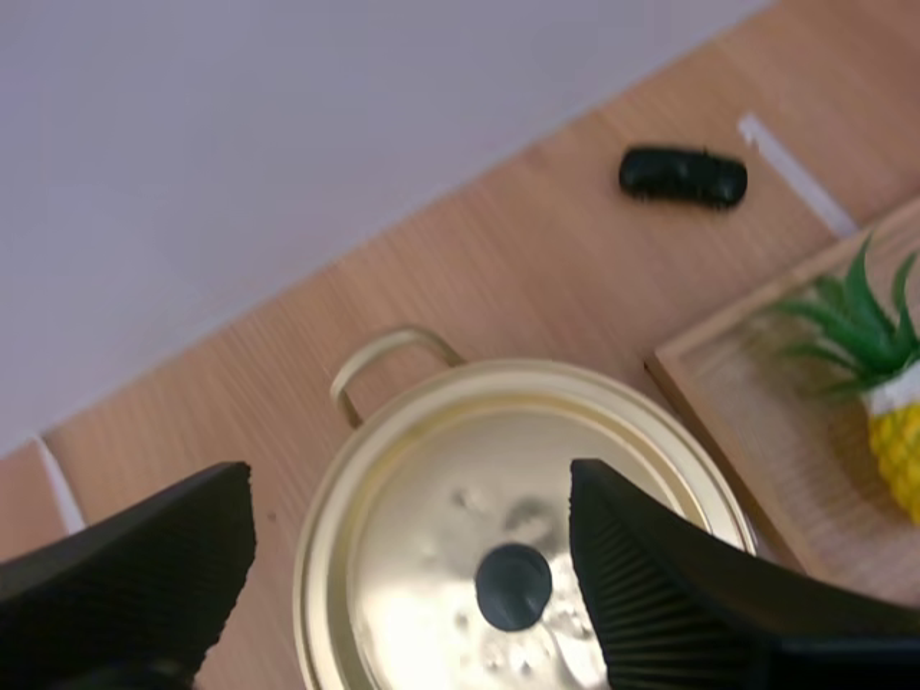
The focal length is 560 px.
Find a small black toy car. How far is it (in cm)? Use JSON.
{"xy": [705, 178], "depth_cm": 29.7}
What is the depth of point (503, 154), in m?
0.336
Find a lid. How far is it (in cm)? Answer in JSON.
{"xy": [436, 581], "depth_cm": 21.2}
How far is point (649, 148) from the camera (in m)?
0.304
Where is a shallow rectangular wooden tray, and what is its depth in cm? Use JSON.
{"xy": [791, 449], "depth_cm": 26.5}
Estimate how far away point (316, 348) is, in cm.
32.4
